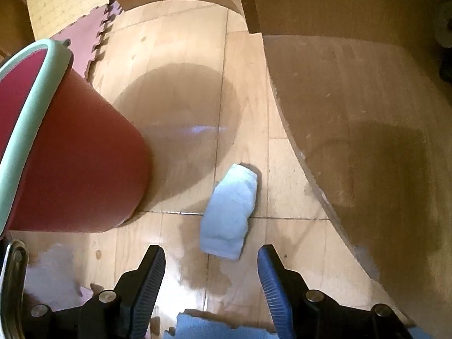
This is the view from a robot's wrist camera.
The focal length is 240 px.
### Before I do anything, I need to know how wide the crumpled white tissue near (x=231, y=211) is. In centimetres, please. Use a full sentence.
Measured across, the crumpled white tissue near (x=231, y=211) comes to 6.0 centimetres.

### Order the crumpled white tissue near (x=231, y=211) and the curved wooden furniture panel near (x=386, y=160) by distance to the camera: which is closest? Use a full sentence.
Comparing the crumpled white tissue near (x=231, y=211) with the curved wooden furniture panel near (x=386, y=160), the nearer to the camera is the curved wooden furniture panel.

